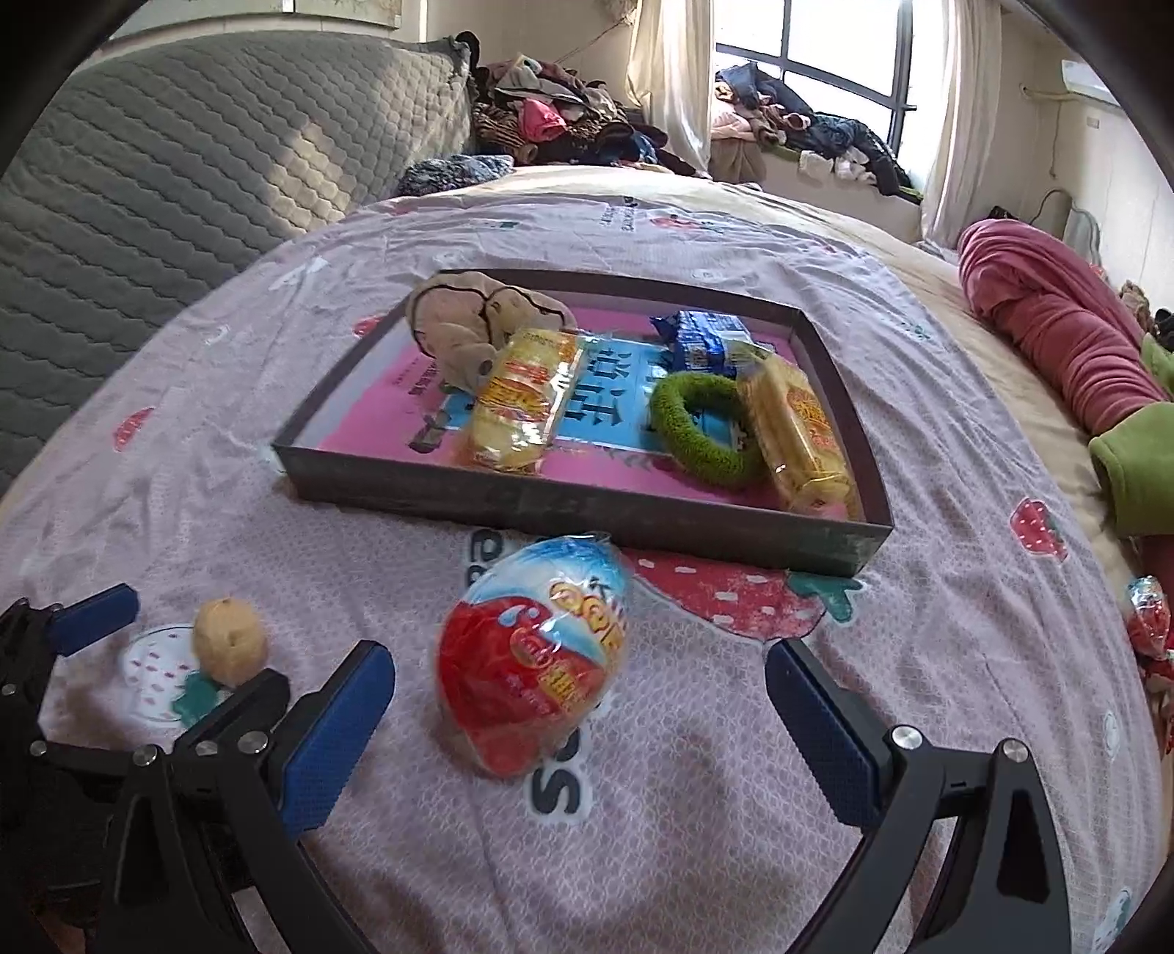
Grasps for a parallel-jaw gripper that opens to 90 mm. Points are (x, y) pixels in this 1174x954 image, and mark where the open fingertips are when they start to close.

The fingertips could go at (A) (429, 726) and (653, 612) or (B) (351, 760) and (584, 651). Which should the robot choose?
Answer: A

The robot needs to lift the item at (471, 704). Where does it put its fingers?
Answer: [[431, 648], [657, 682]]

